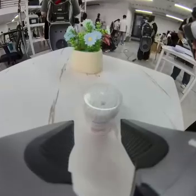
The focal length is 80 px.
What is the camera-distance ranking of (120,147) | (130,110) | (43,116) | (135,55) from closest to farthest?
(120,147) < (43,116) < (130,110) < (135,55)

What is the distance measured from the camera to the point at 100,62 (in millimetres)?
281

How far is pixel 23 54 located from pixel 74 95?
2.795 m

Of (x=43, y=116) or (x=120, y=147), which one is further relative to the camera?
(x=43, y=116)

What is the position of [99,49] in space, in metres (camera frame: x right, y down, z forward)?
(0.005, -0.163, 0.251)

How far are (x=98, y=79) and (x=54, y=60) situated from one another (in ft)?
0.879

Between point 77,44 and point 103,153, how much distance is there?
0.312 m

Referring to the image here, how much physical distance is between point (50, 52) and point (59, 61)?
17.9 cm

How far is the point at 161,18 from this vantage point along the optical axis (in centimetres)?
316.3

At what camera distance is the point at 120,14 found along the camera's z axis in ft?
10.716

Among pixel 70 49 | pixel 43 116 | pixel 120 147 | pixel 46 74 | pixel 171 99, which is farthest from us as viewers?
pixel 70 49

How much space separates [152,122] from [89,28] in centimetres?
32.6

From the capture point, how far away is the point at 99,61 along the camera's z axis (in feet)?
0.895

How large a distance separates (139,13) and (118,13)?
1.704m

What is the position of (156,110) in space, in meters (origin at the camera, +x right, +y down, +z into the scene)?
(0.149, 0.037, 0.194)

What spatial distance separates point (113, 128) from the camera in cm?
16.2

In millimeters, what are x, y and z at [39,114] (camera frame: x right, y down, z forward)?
(-127, 42, 164)

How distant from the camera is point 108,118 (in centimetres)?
11.8

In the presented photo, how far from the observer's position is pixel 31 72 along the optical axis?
26.9 centimetres

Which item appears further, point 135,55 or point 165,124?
point 135,55

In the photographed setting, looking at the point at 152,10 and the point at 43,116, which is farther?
the point at 152,10

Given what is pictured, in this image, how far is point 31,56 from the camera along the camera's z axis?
1826 millimetres

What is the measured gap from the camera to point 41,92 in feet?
0.678
